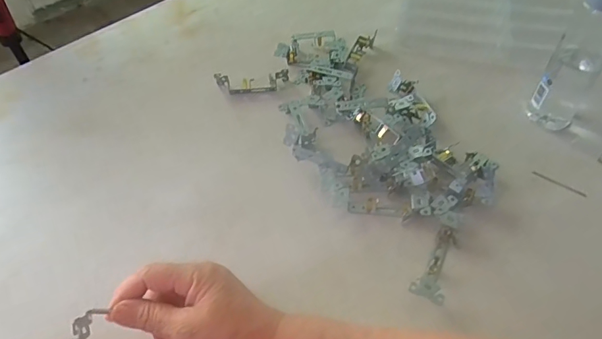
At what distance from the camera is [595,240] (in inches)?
18.03

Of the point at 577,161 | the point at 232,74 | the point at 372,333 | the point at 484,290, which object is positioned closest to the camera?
the point at 372,333

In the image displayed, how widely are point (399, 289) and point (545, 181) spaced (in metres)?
0.23

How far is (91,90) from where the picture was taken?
2.108ft

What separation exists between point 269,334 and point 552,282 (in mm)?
295

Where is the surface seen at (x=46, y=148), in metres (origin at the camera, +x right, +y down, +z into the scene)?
(-0.335, -0.028, 0.566)

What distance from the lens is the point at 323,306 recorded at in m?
0.42

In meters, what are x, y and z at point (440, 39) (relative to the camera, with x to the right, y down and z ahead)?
(0.225, -0.209, 0.692)

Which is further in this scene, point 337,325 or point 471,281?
point 471,281

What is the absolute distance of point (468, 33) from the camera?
0.71 m

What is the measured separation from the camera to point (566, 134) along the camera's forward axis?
1.842 feet

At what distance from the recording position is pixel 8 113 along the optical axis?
2.020 ft

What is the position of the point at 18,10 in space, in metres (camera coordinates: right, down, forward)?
(-1.428, -0.802, 2.179)

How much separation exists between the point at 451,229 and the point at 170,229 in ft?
0.99

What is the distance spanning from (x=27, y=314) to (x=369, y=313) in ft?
1.09

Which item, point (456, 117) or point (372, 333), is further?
point (456, 117)

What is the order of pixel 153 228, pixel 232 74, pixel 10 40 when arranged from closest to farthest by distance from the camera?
pixel 153 228, pixel 232 74, pixel 10 40

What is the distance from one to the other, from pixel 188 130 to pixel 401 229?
0.986 feet

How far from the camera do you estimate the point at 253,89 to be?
627 mm

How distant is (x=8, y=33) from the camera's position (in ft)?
3.24

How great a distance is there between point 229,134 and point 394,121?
0.21m

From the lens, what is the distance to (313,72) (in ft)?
2.05

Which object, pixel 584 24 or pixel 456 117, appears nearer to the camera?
pixel 584 24
